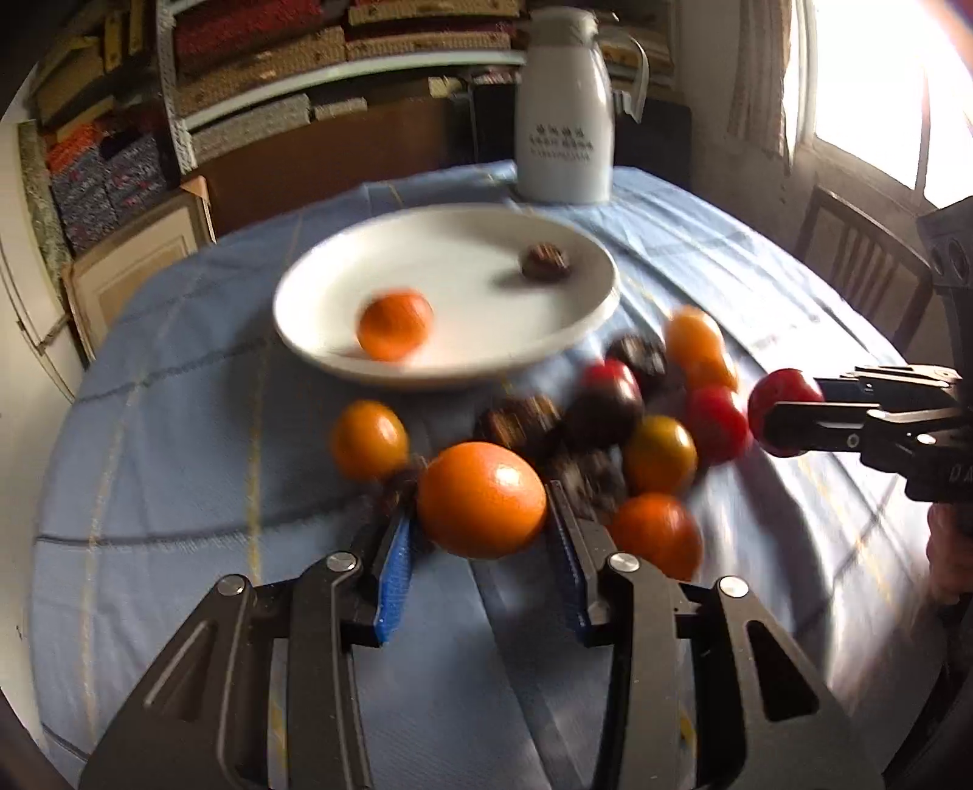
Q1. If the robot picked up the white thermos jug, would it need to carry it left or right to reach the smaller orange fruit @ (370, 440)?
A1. Left.

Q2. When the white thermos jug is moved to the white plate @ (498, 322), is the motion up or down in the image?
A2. Down.

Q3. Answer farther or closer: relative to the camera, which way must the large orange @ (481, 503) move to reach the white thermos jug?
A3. Farther.

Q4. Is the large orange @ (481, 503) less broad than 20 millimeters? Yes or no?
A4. No.

